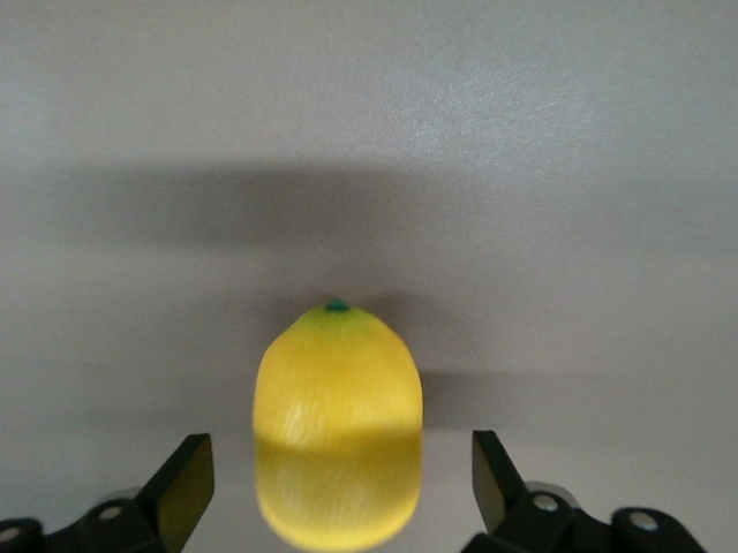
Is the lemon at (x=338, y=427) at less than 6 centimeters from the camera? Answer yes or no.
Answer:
No
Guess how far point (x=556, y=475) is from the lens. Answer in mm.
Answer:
192 millimeters
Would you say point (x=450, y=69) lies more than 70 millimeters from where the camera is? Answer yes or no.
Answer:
Yes
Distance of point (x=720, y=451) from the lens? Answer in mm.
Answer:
187 millimeters
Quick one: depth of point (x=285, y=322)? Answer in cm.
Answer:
17.6 centimeters
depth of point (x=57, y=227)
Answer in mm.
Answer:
168 millimeters
